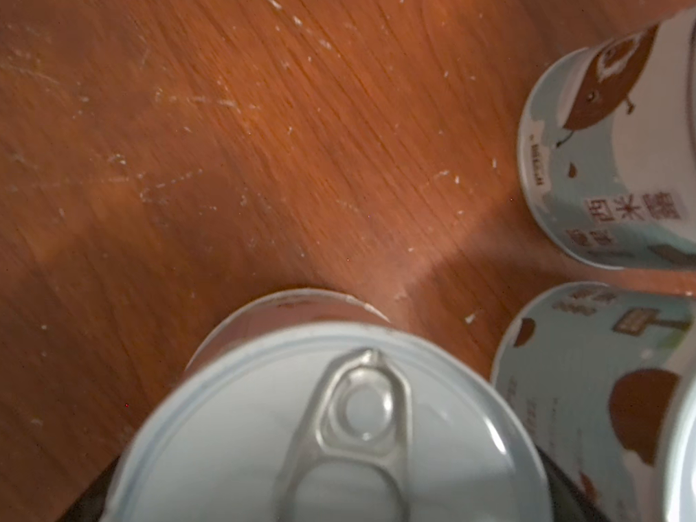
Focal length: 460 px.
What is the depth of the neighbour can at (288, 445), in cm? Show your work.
Real span ~ 6.6 cm
Opposite edges: (130, 445), (533, 445)
Apparent span = 533 - 130 = 403 px
Distance from the camera = focal length * real span / apparent span = 460 * 6.6 / 403 = 7.5 cm
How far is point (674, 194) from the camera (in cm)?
10.9
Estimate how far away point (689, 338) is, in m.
0.10
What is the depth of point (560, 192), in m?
0.14
